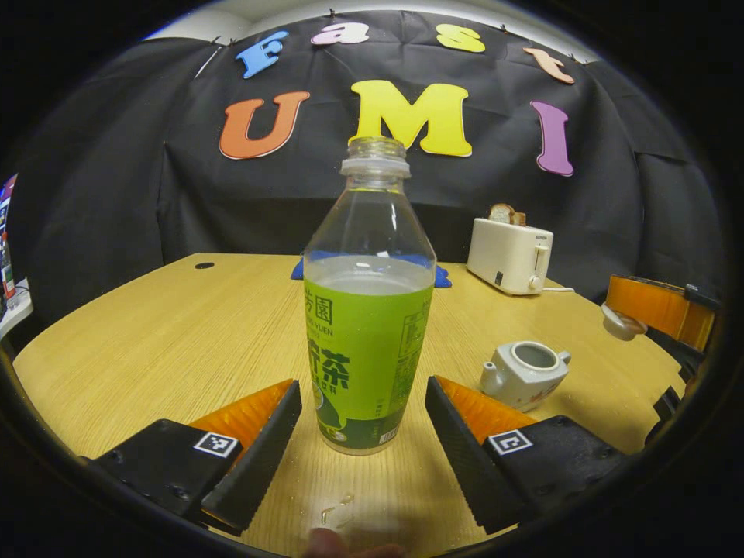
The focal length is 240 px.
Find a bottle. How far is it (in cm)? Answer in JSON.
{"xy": [370, 258], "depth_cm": 9.0}
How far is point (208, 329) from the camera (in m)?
0.266
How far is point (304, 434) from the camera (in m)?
0.145
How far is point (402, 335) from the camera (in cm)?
10.0
